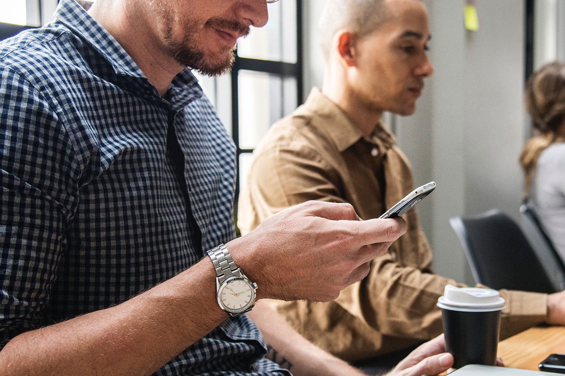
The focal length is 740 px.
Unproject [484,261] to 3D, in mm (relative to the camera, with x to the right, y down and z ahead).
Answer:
(545, 200, 1954)

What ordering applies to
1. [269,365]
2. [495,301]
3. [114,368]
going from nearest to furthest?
[114,368], [495,301], [269,365]

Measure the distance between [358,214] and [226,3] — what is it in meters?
0.80

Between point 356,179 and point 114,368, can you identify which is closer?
point 114,368

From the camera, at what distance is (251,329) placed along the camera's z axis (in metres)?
1.23

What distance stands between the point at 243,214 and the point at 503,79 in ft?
7.66

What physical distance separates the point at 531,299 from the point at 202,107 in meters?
0.74

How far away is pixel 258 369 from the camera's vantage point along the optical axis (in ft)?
3.84

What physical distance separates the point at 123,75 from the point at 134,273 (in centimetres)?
28

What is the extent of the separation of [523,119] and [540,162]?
148 centimetres

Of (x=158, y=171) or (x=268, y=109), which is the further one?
(x=268, y=109)

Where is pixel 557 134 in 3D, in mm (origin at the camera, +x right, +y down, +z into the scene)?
(1078, -211, 2826)

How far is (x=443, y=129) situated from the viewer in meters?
3.23

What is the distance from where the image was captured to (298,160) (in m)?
1.68

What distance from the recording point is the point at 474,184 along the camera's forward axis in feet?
11.2

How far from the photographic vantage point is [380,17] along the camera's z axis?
199 centimetres

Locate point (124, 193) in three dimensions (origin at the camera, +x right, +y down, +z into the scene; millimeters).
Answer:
(-207, 8, 1006)

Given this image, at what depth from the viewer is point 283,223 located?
2.90 ft

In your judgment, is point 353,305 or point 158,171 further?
point 353,305

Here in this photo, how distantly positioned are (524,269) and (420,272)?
647 mm

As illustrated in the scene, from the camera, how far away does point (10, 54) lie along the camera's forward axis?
98cm

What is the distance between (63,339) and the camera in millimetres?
815

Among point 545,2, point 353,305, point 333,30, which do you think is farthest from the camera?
point 545,2
